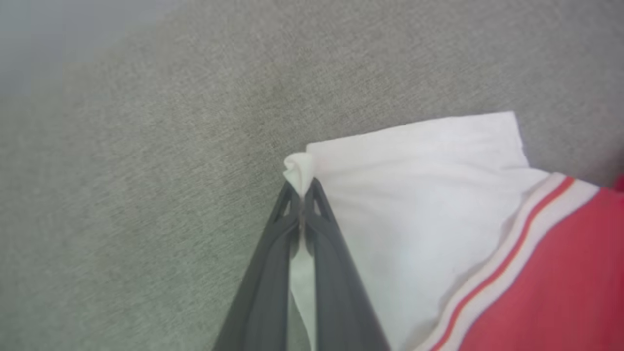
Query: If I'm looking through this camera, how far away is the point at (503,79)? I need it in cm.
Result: ~12.0 centimeters
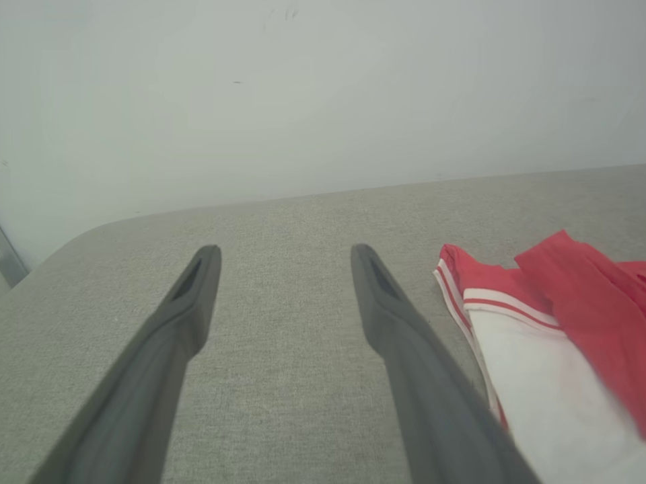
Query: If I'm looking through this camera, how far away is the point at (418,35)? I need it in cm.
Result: ~54.7 centimeters
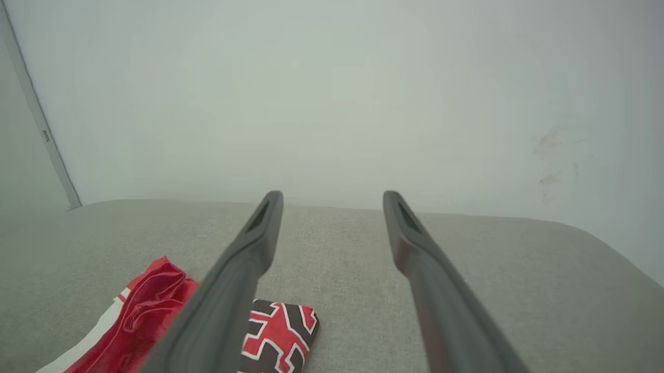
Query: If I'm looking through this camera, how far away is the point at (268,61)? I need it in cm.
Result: ~59.8 centimeters
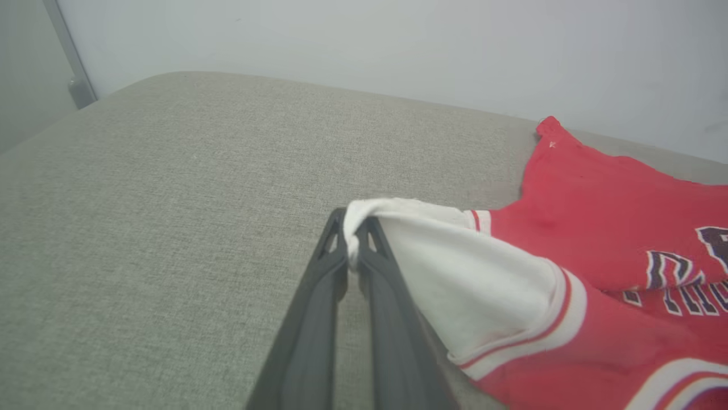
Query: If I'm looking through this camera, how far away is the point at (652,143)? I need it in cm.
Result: ~63.1 centimeters
